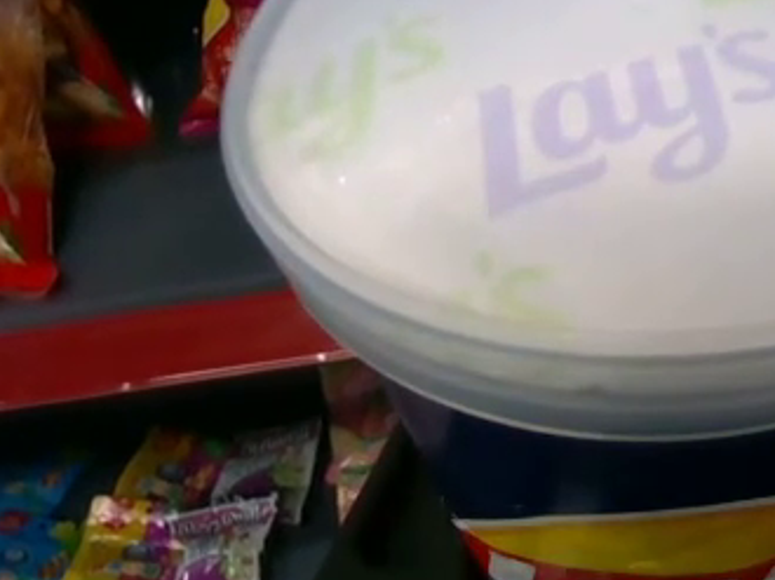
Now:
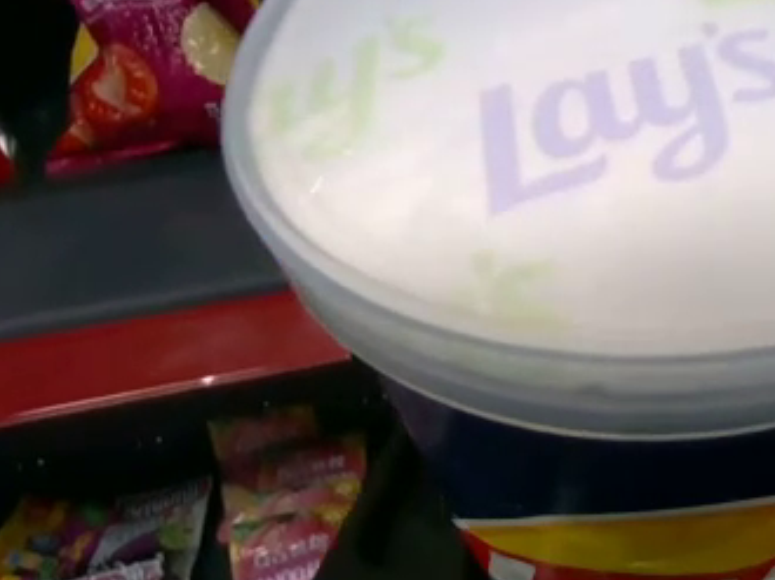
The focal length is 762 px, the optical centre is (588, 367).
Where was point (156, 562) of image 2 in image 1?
[270, 499]
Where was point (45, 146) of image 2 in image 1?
[179, 107]
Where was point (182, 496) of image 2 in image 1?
[294, 436]
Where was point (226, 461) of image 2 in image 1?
[335, 404]
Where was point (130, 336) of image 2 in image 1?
[258, 312]
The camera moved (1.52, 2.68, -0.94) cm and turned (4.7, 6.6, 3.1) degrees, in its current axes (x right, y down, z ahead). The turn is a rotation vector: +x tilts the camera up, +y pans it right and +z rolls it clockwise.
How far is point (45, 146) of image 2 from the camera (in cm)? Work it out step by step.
In image 1: (179, 107)
Lens distortion: too large to triangulate
Depth: about 49.2 cm
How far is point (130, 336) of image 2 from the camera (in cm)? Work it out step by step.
In image 1: (258, 312)
Lens distortion: small
Without the rotation = (258, 312) rotated by (-4.7, -6.6, -3.1) degrees = (147, 395)
Disparity in y = 395 - 336 = 59 px
Pixels from centre = 395 - 367 = 28 px
Depth = (focal length * move down - pixels from centre * move ahead) / disparity = (762 * 2.68 - 28 * (-0.94)) / 59 = (2042.16 - (-26.32)) / 59 = 2068.48 / 59 = 35.1 cm
